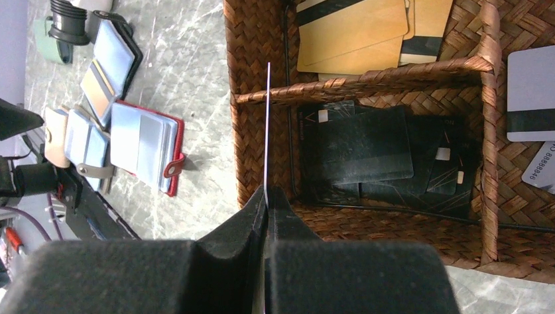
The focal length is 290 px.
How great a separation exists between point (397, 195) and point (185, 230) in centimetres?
27.5

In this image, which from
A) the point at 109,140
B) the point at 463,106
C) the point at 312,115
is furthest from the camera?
the point at 109,140

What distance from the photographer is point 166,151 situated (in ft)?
1.209

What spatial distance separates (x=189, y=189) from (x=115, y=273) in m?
0.348

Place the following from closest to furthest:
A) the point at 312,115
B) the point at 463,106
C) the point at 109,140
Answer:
the point at 463,106 → the point at 312,115 → the point at 109,140

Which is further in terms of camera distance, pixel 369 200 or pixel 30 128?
pixel 30 128

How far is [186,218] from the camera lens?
14.75 inches

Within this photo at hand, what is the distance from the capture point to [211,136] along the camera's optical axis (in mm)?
335

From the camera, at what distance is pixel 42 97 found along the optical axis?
64.4 centimetres

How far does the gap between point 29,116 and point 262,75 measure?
13.31 inches

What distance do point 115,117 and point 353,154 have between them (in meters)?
0.364

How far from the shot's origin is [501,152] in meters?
0.179

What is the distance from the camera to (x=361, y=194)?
0.759ft

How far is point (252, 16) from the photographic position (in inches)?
8.61

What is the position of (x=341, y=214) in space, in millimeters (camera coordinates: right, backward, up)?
(49, -223, -45)

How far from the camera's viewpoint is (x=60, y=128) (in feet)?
1.774

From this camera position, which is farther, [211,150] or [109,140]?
[109,140]

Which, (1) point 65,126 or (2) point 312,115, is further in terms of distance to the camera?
(1) point 65,126

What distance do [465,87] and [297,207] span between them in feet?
0.501

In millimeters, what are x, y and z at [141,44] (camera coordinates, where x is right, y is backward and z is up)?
(-191, -404, 158)

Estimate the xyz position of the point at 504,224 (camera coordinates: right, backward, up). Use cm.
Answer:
(14.4, -17.9, -4.3)

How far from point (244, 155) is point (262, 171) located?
0.077 feet

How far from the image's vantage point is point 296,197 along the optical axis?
26.2 cm
